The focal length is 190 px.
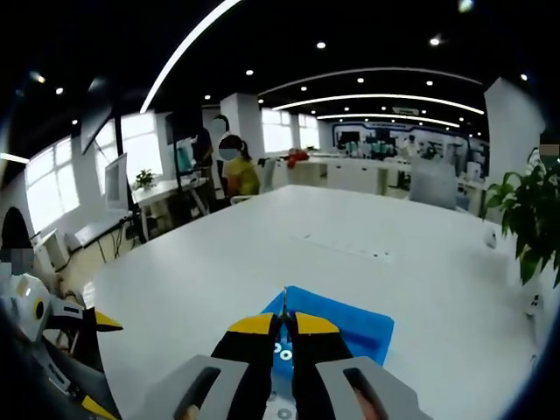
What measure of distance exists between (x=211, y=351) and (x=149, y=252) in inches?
17.76

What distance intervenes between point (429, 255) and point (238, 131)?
4.067m

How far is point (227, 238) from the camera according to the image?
0.554m

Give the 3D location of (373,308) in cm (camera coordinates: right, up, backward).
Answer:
(15.5, -14.6, -26.5)

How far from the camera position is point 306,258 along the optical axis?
1.407 feet

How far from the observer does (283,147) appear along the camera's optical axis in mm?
5608

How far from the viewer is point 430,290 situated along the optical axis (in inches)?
10.38

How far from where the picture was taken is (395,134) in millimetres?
4665

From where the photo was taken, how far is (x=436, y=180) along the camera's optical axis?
1.065 metres

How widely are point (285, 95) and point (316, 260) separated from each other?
16.731ft

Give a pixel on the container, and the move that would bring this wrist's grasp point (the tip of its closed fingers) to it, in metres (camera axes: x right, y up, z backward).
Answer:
(354,331), offset (0.101, -0.095, -0.095)

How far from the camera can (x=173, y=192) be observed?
70.29 inches

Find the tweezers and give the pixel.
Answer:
(284,306)

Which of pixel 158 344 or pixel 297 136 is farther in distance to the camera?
pixel 297 136

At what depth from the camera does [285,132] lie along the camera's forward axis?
552.4 centimetres

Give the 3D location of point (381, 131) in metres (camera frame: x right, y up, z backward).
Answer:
(3.048, 2.807, -4.574)

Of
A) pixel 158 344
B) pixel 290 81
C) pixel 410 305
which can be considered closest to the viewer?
pixel 158 344

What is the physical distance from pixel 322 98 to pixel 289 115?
1632 mm

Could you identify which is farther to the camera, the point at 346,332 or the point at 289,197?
the point at 289,197
